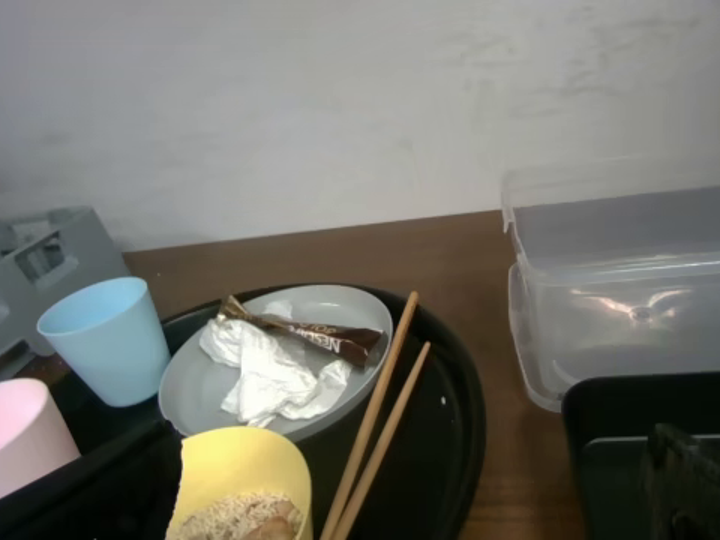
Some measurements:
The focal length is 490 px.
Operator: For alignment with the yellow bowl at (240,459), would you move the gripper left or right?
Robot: Left.
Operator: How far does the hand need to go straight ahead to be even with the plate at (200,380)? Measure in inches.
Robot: About 10.0 inches.
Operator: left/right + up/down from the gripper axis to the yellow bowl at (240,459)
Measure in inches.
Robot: Left by 3.9 inches; down by 5.7 inches.
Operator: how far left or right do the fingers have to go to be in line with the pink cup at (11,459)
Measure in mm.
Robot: Left by 205 millimetres.
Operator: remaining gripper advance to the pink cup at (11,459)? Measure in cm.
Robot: About 11.2 centimetres.
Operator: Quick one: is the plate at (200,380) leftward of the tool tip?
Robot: Yes.
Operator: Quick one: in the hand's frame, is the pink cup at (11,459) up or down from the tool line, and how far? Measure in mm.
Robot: Down by 121 millimetres.
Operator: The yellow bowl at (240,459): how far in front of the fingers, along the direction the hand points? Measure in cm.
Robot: About 13.7 centimetres.
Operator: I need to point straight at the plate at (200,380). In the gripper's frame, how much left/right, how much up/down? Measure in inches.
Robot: Left by 6.9 inches; down by 7.1 inches.
